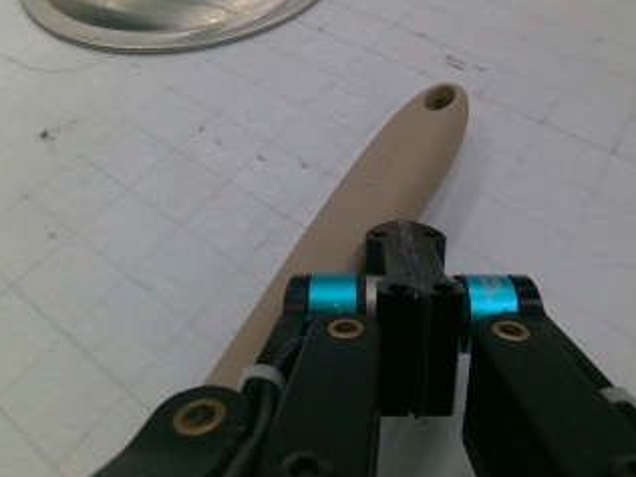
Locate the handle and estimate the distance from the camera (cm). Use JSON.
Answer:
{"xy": [405, 149], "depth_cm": 10.6}

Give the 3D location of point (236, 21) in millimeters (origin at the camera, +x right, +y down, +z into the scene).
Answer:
(-32, -88, 180)

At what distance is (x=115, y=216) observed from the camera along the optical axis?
0.135 m

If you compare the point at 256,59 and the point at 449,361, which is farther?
the point at 256,59

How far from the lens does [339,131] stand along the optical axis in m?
0.146

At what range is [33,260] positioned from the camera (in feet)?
0.423

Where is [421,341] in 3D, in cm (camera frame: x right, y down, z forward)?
(1.7, 1.7, 7.1)

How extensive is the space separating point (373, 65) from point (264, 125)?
0.161 ft

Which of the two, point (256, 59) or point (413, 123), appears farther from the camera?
point (256, 59)

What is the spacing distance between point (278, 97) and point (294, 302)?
101mm

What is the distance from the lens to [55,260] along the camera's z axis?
0.128m

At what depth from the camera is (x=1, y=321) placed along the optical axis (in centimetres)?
12.0

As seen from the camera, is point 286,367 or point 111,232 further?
point 111,232

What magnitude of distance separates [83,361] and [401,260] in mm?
83

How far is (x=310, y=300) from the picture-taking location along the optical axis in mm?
77

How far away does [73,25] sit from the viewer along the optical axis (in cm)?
18.5

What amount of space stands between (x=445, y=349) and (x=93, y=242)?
0.105 metres

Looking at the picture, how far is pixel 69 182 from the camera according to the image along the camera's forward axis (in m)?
0.143
